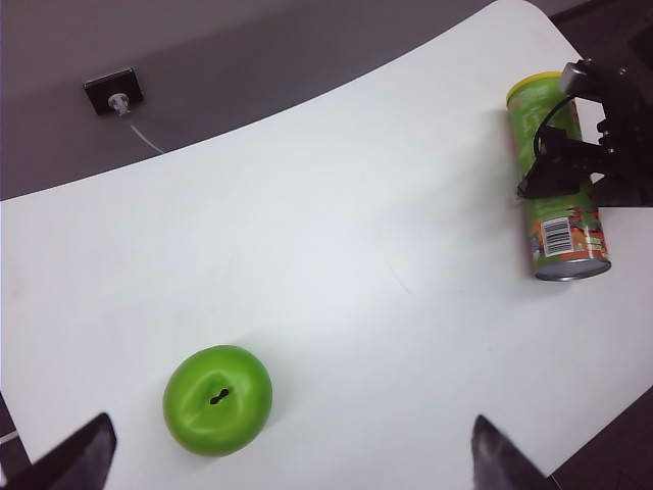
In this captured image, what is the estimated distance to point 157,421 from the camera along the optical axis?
38.5cm

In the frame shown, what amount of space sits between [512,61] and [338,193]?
29.9cm

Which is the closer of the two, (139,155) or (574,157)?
(574,157)

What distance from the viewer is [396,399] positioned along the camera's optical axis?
0.418 meters

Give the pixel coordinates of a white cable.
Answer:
[144, 138]

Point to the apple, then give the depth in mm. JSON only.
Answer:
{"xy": [217, 398], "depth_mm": 334}

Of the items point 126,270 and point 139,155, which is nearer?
point 126,270

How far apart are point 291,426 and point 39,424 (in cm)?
20.1

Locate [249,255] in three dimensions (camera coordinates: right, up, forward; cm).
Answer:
(-8.3, -0.9, 44.5)

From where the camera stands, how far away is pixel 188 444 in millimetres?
331

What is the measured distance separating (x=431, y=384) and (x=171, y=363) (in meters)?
0.232

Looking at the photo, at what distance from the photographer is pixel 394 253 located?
46.8 cm

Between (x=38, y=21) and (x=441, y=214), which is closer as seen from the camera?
(x=441, y=214)

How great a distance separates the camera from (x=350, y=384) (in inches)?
16.42

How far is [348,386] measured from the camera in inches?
16.38

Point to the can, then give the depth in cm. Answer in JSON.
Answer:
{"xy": [559, 216], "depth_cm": 42.9}

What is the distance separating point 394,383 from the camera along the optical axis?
42.3 cm

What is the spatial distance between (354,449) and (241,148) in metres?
0.311

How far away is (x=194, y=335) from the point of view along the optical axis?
1.352ft

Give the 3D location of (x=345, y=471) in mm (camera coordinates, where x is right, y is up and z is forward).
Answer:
(9, -189, 392)
